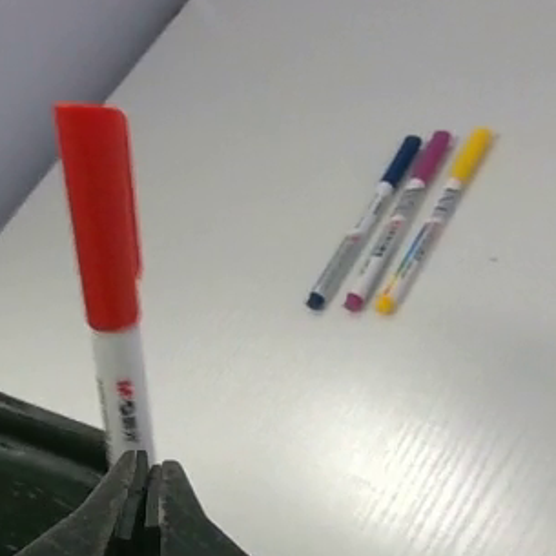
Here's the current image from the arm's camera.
[request] Were the yellow cap near (478, 144) and the red cap near (93, 132) swapped, would the camera then see the red cap near (93, 132) to the left or right of the yellow cap near (478, 144)? Answer in JSON.
[reply] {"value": "right"}
[request] Which is nearer the left edge of the frame, the yellow cap near (478, 144) or the red cap near (93, 132)? Answer in JSON.
[reply] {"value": "the red cap"}
